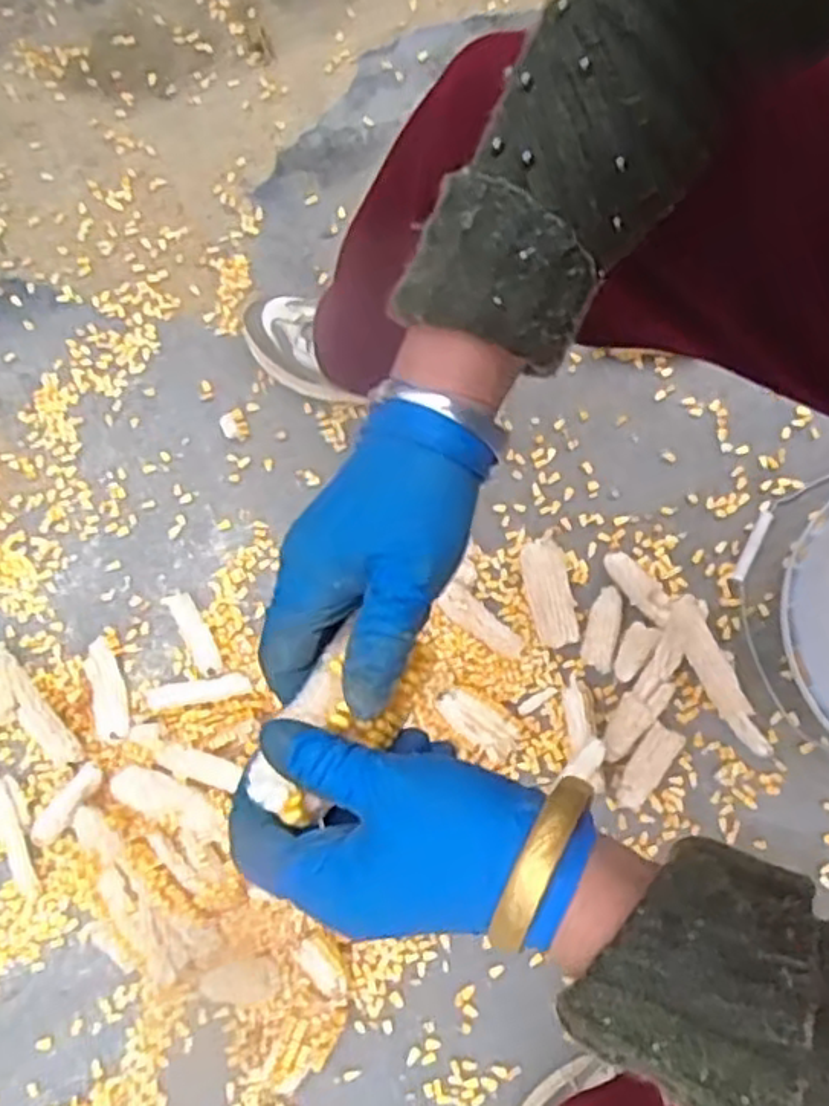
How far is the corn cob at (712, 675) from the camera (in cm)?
79.2
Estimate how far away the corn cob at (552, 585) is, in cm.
82.0
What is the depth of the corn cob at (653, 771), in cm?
77.8
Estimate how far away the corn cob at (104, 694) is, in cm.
80.6
